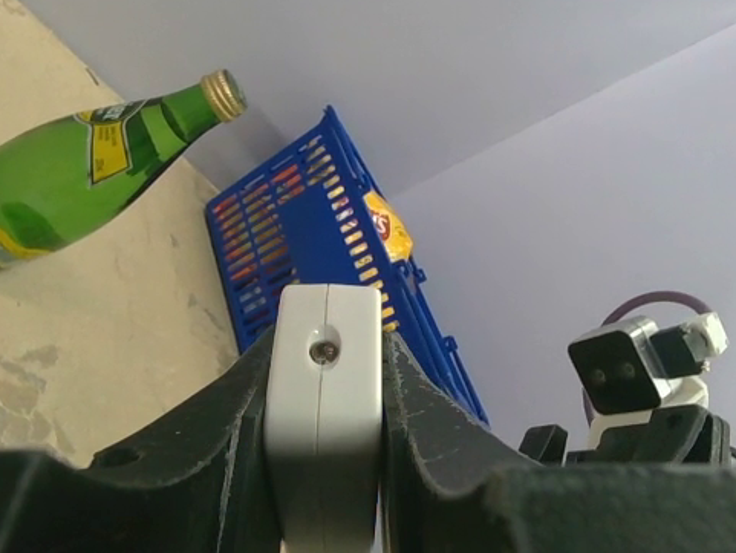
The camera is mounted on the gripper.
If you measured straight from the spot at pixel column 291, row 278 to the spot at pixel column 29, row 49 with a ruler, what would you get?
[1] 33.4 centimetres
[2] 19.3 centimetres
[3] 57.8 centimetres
[1]

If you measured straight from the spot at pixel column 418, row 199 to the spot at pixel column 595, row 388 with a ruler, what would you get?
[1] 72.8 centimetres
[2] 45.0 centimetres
[1]

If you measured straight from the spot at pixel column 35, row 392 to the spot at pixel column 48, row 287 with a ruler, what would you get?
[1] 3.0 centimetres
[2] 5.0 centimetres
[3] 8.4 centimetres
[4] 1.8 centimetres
[3]

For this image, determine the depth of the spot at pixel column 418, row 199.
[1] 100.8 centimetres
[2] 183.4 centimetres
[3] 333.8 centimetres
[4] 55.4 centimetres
[1]

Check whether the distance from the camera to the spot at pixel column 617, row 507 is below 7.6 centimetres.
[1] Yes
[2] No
[1]

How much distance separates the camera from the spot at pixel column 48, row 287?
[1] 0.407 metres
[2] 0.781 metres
[1]

